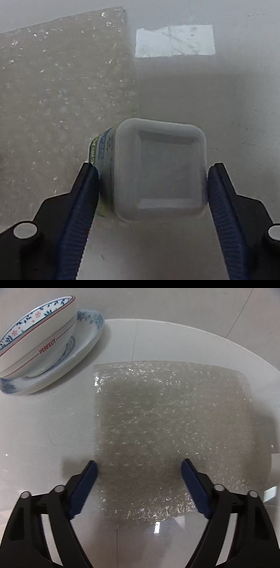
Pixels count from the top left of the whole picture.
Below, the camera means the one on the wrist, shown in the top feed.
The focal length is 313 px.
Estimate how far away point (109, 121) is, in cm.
22.0
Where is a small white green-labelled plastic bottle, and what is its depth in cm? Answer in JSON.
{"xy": [158, 171], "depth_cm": 10.4}
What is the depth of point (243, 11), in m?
0.26
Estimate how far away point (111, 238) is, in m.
0.18
